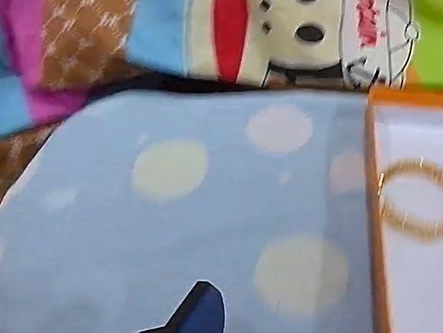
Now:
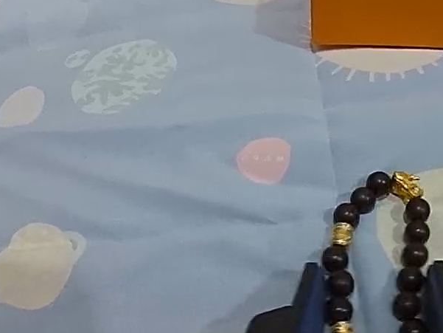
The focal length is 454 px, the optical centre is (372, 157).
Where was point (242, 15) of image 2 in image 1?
out of view
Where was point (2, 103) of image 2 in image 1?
out of view
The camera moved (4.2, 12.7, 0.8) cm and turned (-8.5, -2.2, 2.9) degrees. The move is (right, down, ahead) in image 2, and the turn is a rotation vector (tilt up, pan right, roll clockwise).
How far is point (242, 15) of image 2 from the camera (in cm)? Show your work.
Match in image 1: out of view, so can't triangulate
Estimated depth: about 21.1 cm
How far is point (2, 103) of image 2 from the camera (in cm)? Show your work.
Match in image 1: out of view, so can't triangulate
Estimated depth: about 16.5 cm
